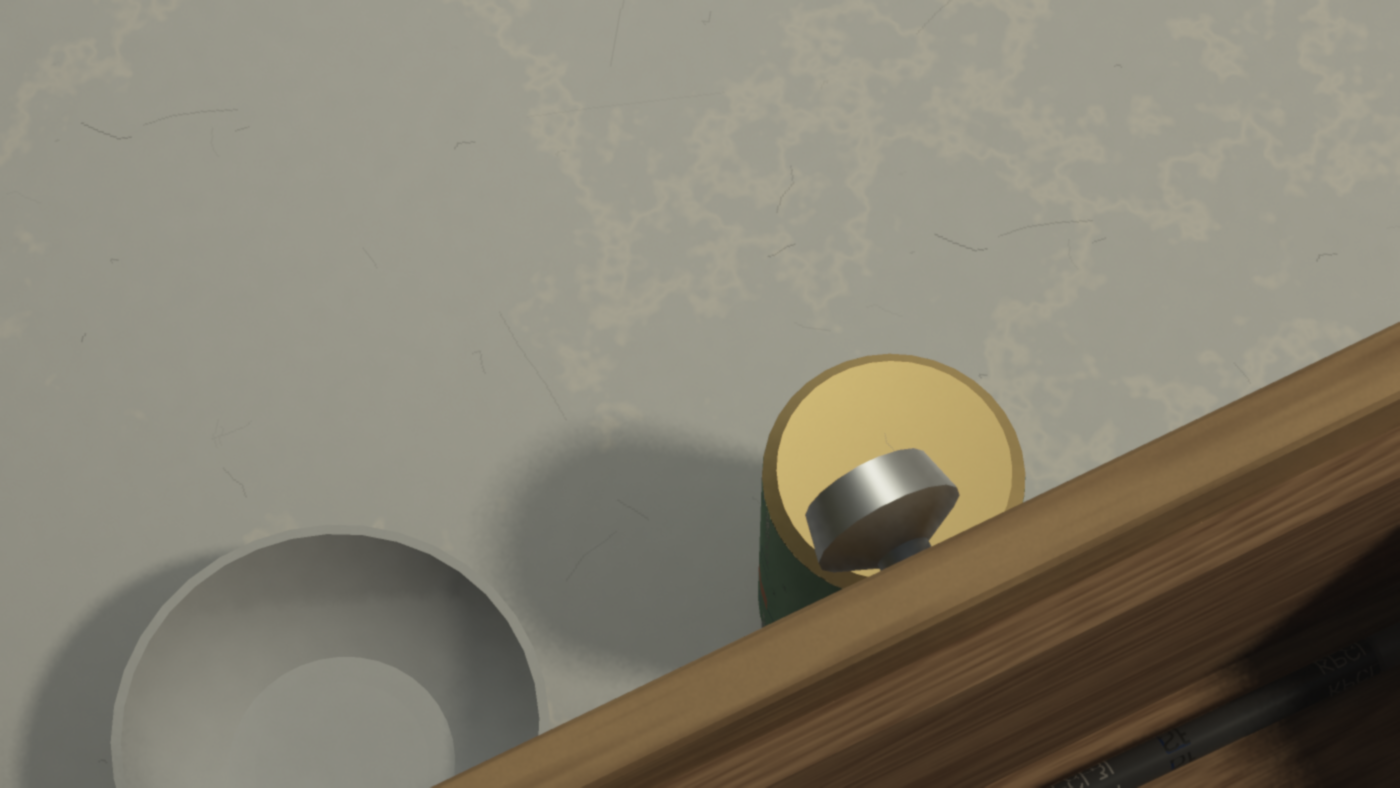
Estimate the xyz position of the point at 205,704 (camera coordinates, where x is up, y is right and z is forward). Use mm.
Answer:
(-94, -149, 1080)

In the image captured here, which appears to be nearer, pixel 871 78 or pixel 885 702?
pixel 885 702

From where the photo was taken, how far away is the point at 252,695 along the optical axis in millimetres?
1089

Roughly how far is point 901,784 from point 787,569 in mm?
393

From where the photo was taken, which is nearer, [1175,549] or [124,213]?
[1175,549]

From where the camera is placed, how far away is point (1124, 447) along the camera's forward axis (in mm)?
1125

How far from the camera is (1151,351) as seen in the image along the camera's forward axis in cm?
113.7

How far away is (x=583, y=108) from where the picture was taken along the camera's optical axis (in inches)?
46.13

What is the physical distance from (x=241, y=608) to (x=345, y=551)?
3.6 cm

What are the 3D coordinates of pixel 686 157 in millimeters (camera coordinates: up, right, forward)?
(77, -4, 1165)

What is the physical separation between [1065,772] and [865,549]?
66 millimetres

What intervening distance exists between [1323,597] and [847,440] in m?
0.364

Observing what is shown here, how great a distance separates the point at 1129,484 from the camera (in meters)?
0.585

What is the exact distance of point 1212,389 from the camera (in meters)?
1.132

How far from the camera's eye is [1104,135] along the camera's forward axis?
116.7 cm

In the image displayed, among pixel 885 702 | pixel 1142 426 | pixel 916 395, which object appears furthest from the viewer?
pixel 1142 426

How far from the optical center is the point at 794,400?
101.5 cm

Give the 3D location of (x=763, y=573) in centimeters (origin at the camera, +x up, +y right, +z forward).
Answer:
(-5.3, 1.9, 105.8)

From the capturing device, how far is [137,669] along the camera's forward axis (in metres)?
1.057

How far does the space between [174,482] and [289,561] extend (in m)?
0.064

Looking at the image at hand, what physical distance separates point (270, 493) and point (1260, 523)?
56.8 centimetres

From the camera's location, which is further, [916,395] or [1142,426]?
[1142,426]

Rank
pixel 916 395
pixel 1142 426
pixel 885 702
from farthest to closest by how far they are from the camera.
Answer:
pixel 1142 426 > pixel 916 395 > pixel 885 702
